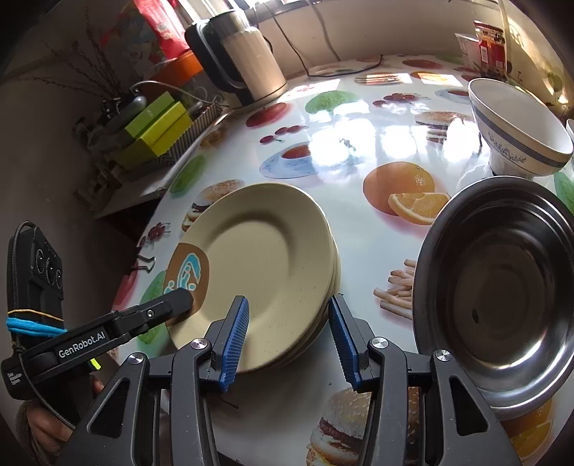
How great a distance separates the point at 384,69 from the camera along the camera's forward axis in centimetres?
32.0

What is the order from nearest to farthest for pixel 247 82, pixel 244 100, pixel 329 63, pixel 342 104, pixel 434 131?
pixel 434 131
pixel 342 104
pixel 247 82
pixel 244 100
pixel 329 63

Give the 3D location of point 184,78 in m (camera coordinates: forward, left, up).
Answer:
(0.433, 0.282, 0.454)

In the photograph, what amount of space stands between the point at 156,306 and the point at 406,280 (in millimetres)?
173

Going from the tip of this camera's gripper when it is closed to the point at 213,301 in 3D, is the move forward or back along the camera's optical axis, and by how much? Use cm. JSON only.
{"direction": "forward", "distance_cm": 2.9}

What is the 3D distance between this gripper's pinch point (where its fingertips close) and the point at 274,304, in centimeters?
1.0

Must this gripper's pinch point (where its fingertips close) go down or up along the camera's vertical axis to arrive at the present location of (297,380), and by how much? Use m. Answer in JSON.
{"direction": "down", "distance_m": 0.052}

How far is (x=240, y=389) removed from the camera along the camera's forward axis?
5.18 inches

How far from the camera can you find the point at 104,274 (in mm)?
744

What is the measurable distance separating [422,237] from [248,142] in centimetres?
28.2

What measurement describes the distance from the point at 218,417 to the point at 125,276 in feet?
0.875

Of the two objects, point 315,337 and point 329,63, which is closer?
point 315,337

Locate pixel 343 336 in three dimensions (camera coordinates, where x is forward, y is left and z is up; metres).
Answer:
(0.086, -0.024, -0.040)

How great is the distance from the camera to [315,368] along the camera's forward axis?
0.123 m

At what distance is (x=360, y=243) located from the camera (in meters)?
0.156

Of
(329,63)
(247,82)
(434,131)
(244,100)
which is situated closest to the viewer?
(434,131)

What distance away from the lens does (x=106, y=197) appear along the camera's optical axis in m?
0.644

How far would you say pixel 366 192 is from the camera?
177 millimetres

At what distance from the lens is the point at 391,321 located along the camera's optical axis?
120 mm

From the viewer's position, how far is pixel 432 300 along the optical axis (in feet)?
0.325

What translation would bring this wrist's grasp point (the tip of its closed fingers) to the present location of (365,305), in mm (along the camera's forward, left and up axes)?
(3, -50, -4)

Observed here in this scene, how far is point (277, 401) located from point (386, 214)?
15.8 centimetres

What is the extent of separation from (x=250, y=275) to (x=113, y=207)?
707 millimetres

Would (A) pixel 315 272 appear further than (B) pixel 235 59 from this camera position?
No

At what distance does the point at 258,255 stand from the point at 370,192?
0.350ft

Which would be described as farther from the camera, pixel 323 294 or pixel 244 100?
pixel 244 100

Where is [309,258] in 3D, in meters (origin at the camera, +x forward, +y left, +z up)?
(0.132, -0.013, -0.010)
